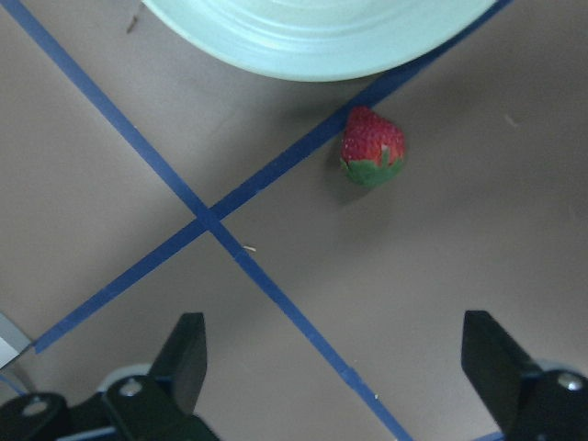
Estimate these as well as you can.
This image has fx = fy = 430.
The distance between the lens and the spot at pixel (136, 427) is 8.4 centimetres.
The spot at pixel (338, 337) is at a depth of 27.8 centimetres.
Depth comparison of the spot at pixel (40, 346) and the spot at pixel (570, 342): the farther is the spot at pixel (40, 346).
Seen from the camera, the spot at pixel (330, 314) lies at a depth of 27.1 centimetres.
The real-world distance between the spot at pixel (570, 342) and the spot at pixel (110, 66) is approximately 30.2 centimetres.
Measured from the camera, the spot at pixel (110, 66) is 22.6 centimetres away.
